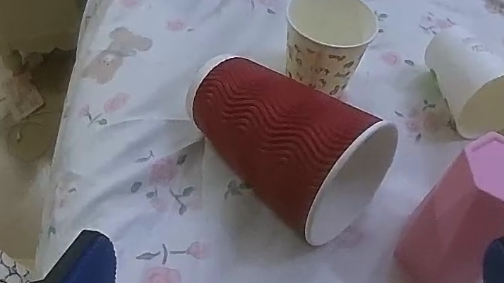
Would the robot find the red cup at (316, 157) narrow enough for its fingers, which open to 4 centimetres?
No
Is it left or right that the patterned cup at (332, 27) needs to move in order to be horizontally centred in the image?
Left
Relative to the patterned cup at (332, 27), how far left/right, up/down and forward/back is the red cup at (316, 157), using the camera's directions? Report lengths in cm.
1.5 centimetres to the left, then 8.6 centimetres down, then 8.7 centimetres back
